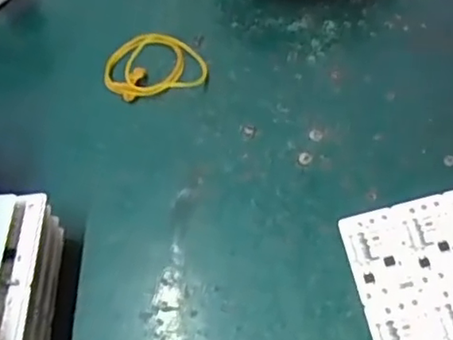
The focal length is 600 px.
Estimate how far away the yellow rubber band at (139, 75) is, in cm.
33.9
